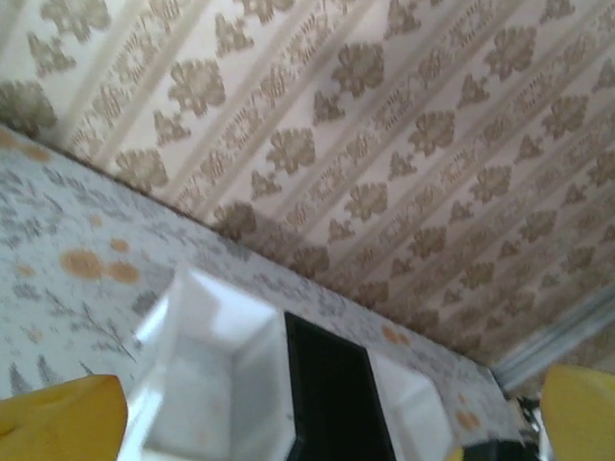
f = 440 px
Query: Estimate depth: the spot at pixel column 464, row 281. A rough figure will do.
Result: ~78 cm
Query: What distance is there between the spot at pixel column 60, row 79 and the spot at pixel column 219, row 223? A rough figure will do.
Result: ~26 cm
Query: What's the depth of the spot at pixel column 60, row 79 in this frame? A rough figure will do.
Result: ~49 cm
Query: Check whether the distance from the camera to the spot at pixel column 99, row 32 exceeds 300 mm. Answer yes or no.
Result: Yes
